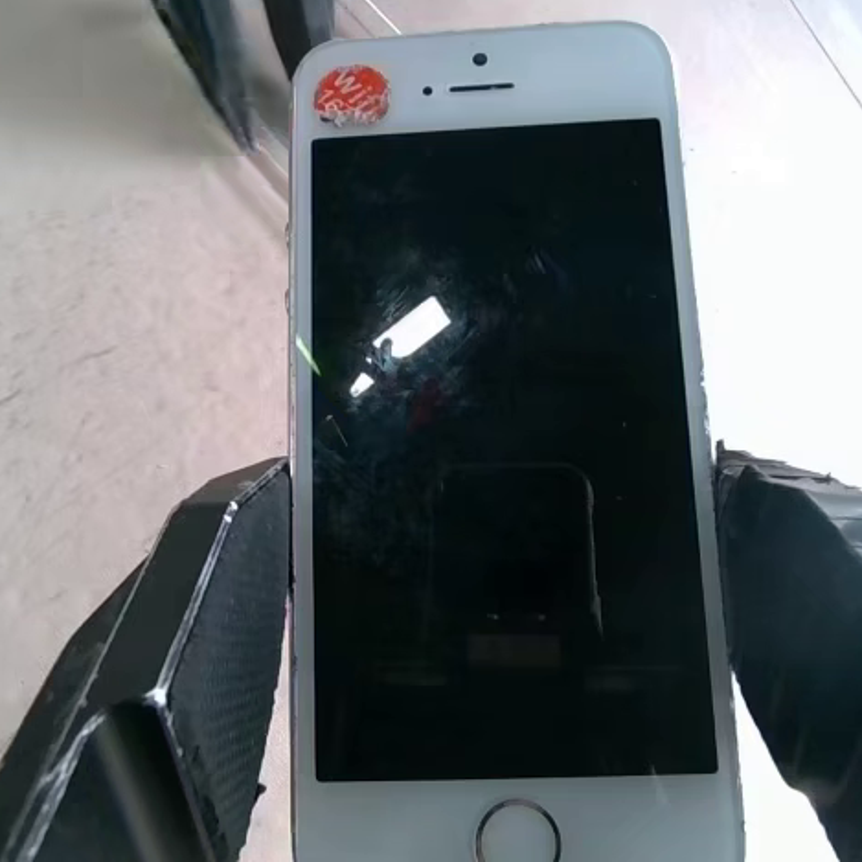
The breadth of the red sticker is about 0.012 meters.
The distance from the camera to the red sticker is 0.111 meters.
